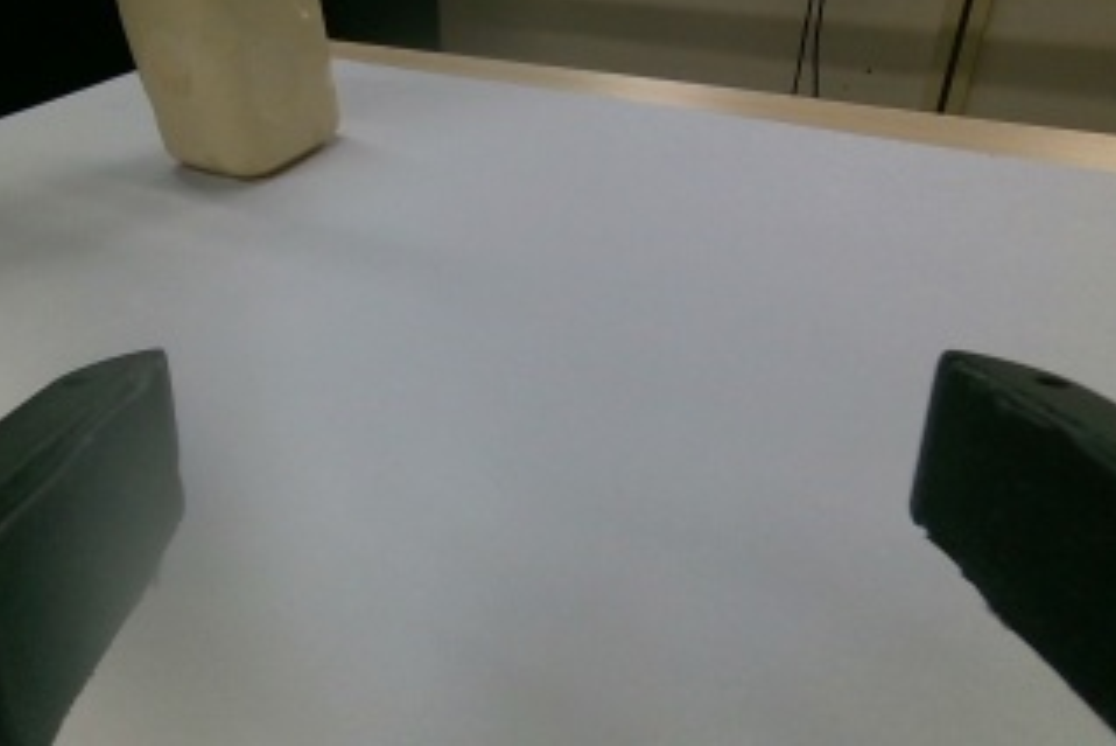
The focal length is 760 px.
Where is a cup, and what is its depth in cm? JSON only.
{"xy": [222, 12], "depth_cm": 35.4}
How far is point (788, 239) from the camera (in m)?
0.303
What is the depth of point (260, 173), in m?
0.404
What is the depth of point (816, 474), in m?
0.204
